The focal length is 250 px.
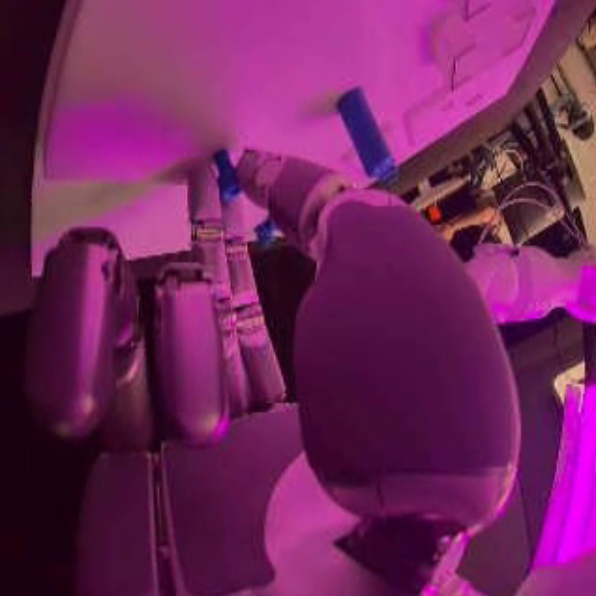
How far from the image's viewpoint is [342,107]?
0.116 m

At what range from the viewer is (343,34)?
8.4 centimetres

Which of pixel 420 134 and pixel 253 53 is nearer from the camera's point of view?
pixel 253 53

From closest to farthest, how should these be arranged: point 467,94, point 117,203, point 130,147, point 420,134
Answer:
point 130,147 → point 117,203 → point 467,94 → point 420,134

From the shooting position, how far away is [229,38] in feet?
0.212

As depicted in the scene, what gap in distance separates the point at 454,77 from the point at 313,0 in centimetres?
11.5

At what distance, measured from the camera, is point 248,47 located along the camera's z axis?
0.072 metres

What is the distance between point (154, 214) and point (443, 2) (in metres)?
0.195

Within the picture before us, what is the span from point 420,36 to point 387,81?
0.110ft

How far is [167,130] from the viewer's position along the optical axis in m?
0.087

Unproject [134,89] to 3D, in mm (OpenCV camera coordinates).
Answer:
(-55, -55, 61)

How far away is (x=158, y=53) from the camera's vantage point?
0.183ft

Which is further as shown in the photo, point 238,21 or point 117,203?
point 117,203

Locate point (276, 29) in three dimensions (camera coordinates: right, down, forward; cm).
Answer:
(-0.7, -7.7, 6.9)

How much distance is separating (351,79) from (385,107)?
6.2 cm

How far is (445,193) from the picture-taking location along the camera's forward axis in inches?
54.42

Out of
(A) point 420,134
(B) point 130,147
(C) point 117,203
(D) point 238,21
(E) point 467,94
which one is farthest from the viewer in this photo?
(A) point 420,134

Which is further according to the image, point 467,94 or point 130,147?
point 467,94

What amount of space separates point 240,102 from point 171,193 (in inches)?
2.54

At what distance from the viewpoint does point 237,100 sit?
3.68 inches

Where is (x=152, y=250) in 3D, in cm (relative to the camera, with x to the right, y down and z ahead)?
(-12.2, -3.0, 18.9)

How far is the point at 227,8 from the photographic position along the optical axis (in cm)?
5.4
